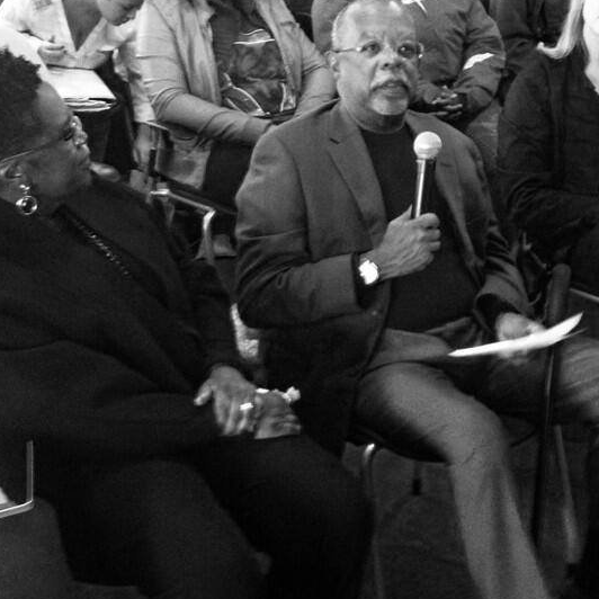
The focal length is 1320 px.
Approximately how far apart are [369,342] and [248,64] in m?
1.62

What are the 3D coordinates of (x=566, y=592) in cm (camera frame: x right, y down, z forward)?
(54, 59, 266)

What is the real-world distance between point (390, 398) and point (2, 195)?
2.59 feet

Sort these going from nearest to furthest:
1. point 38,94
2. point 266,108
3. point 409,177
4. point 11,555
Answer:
point 11,555
point 38,94
point 409,177
point 266,108

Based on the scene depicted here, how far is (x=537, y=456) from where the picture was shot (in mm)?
2696

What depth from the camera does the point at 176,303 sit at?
2.47 meters

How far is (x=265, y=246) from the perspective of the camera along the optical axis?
2.68 metres

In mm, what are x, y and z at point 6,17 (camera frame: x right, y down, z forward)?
(-917, -886, 4212)

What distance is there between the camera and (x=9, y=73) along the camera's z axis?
2327mm

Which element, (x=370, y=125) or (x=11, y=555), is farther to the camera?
(x=370, y=125)

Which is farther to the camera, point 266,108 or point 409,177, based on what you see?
point 266,108

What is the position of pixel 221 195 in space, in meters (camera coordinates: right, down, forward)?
(-0.22, -0.29, 3.74)

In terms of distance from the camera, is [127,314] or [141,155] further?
[141,155]

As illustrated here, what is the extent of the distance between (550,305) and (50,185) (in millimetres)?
1143

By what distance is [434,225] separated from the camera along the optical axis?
2622 millimetres

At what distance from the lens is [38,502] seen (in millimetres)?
2099

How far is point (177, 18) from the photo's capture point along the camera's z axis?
3.87 metres

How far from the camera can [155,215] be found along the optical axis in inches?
99.2

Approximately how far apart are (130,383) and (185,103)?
1.70m

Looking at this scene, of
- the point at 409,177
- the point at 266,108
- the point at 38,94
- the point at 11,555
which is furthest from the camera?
the point at 266,108

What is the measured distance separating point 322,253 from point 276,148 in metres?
0.24

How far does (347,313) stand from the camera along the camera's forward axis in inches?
102

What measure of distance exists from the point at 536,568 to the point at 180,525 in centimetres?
65
